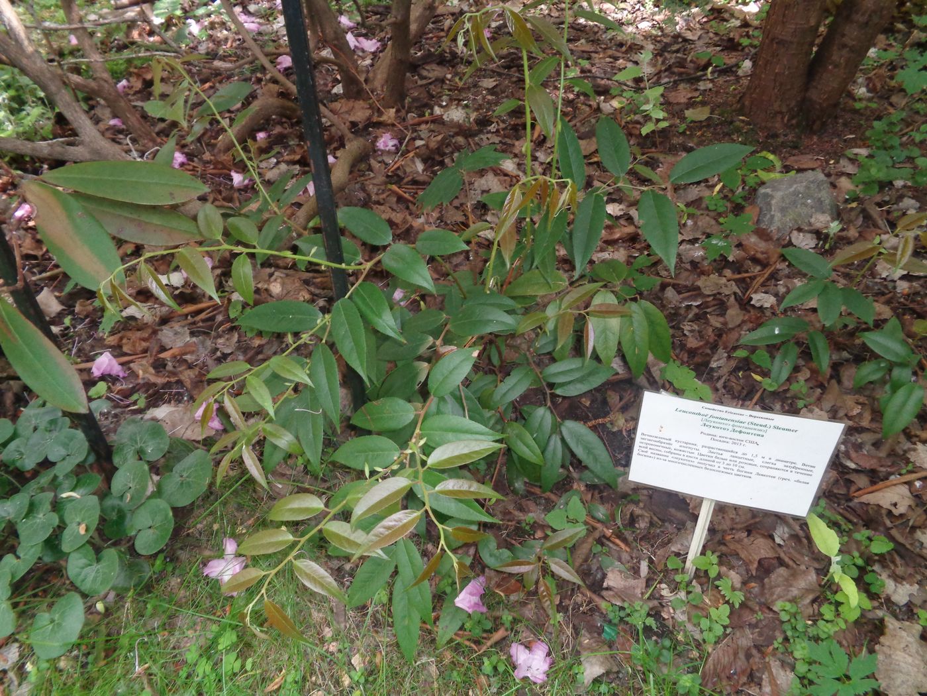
Measured from the camera, the bronze-tinted young leaf at (129, 181) is 25.1 inches away.
Relative to the camera, the round green leaf at (152, 525) sits at a depth of 33.5 inches.
From where the picture was taken, the plant label sign at (731, 453) is about 31.3 inches away.
Of the surface at (859, 451) and the gray rock at (795, 203), nearest the camera position is the surface at (859, 451).
The depth at the surface at (711, 254) is 42.6 inches.
